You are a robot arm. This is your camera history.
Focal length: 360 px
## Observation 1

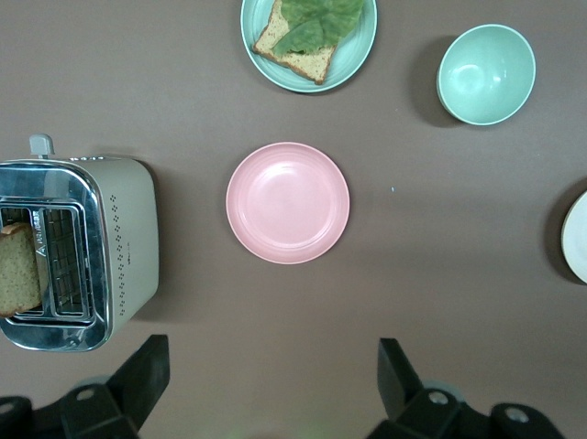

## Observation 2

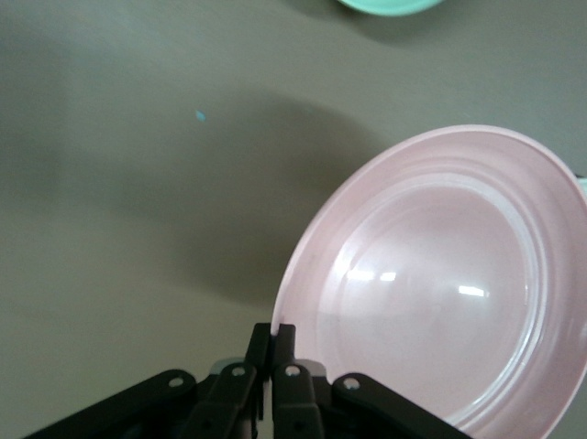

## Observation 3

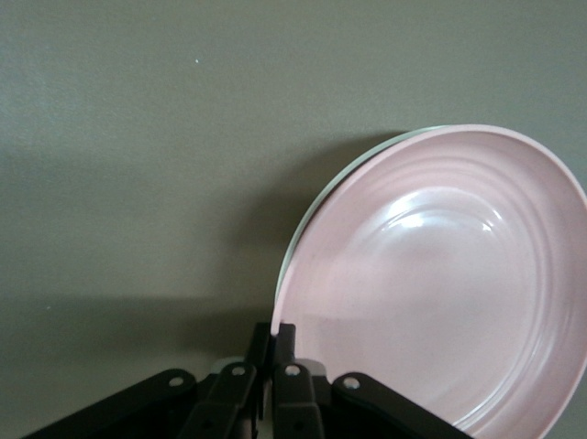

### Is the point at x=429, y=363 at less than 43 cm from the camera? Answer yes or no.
yes

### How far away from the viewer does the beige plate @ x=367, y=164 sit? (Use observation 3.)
16.1 cm

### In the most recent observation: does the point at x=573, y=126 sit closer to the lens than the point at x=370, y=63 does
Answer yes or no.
no

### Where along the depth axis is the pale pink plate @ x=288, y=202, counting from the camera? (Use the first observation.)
59.2 cm

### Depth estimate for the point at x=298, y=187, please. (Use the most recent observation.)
19.2 cm

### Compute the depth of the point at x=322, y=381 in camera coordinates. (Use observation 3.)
12.0 cm

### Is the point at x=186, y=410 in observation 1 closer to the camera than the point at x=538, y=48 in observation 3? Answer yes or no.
no

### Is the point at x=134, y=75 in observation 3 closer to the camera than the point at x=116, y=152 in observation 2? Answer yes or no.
yes

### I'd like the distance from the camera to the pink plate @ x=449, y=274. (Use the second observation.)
19.2 cm

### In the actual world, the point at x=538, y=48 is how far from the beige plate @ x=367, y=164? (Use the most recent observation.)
14.7 cm

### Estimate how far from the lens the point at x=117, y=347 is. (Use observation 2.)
38.5 cm

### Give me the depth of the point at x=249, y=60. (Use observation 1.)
55.2 cm

